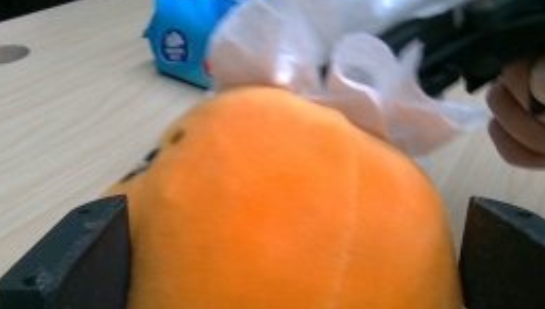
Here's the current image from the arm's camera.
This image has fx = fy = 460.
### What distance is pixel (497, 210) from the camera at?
Close to 90mm.

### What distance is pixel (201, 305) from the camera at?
Close to 77mm.

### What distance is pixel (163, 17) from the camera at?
Close to 381mm.

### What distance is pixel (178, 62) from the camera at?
Close to 385mm.

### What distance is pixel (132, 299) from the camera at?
Close to 82mm.

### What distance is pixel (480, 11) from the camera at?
Close to 130mm.

